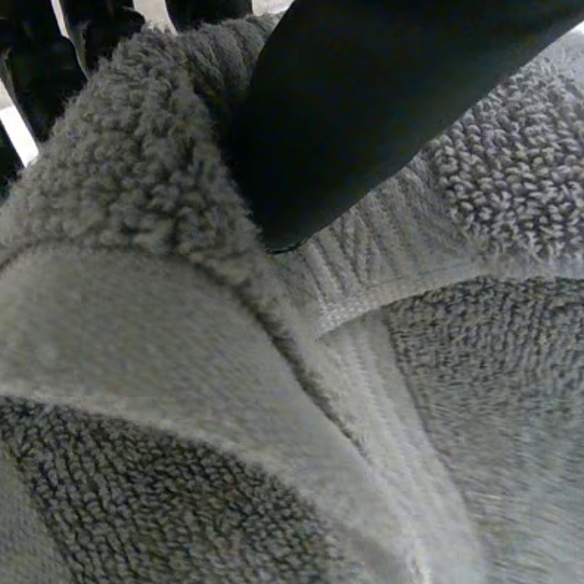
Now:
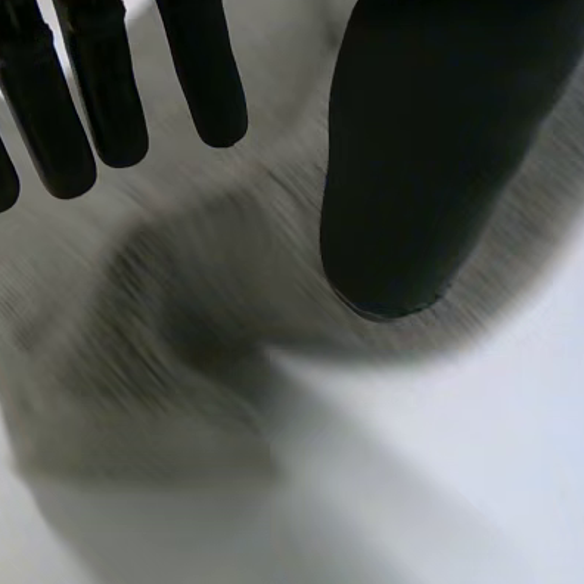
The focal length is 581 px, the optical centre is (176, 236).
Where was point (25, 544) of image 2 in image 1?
out of view
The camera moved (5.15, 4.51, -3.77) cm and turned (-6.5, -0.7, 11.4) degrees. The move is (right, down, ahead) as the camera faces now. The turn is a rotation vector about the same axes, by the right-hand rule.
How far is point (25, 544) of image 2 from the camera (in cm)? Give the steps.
Match in image 1: out of view, so can't triangulate
Estimated depth ≈ 18.8 cm
